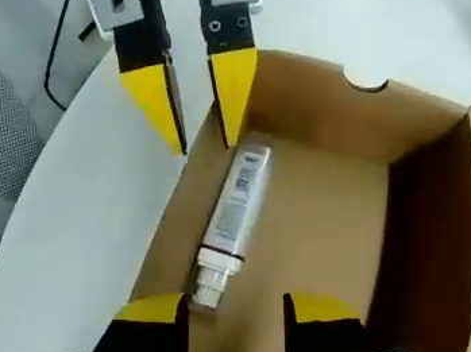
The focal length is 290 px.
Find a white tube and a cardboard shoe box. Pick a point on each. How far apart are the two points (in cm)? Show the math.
White tube: at (235, 215), depth ≈ 17.5 cm
Cardboard shoe box: at (397, 213), depth ≈ 19.4 cm
Gap across the image ≈ 12.7 cm
Depth gap = 19.4 - 17.5 = 1.9 cm
Distance = √(gap across the image² + depth gap²) = √(12.7² + 1.9²) = 12.8 cm
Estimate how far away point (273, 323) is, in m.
0.17
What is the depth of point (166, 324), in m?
0.08
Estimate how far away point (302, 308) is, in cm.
9.0
